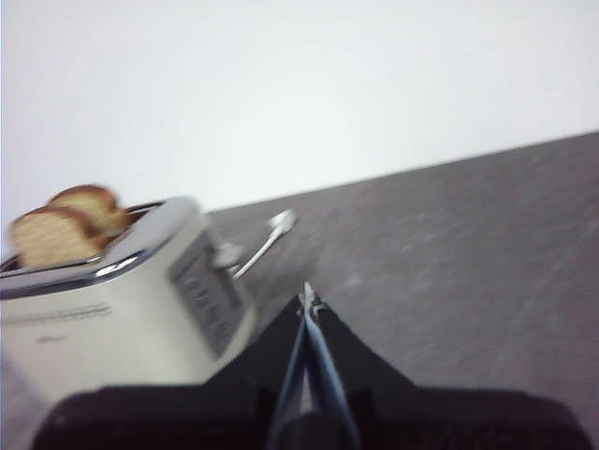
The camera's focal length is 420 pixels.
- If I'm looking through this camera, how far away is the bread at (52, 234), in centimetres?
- 38.2 cm.
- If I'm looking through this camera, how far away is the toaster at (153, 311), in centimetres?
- 35.7 cm.
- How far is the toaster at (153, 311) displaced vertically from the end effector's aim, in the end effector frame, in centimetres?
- Down by 12.6 cm.
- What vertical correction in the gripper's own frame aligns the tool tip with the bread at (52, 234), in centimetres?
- Down by 7.5 cm.
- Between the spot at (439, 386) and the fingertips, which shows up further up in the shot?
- The fingertips.
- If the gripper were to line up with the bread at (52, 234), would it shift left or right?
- Left.
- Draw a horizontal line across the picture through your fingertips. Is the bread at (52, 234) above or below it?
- Above.
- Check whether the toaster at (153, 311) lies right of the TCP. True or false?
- False.
